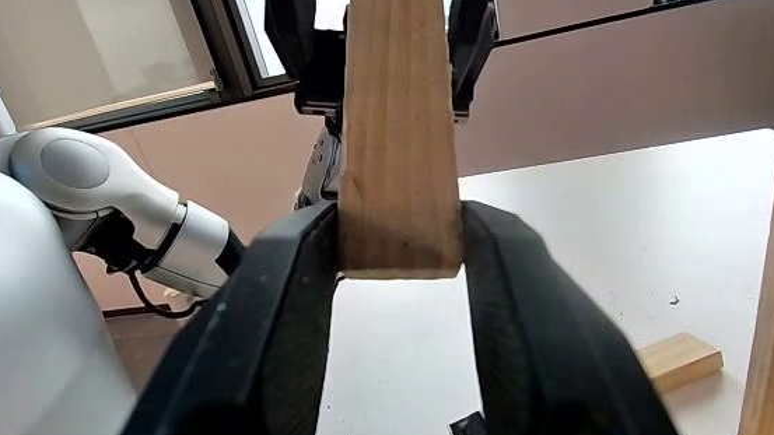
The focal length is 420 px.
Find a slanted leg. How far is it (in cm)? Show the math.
Location: (395, 39)
Endpoints: (346, 70), (449, 70)
Size in the image = 449 - 346 = 103 px
Real size ≈ 3.0 cm
Depth = focal length * real size / size in the image = 420 * 3.0 / 103 = 12.2 cm
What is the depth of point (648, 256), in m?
0.532
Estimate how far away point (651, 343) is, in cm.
40.9
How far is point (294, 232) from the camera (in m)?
0.080
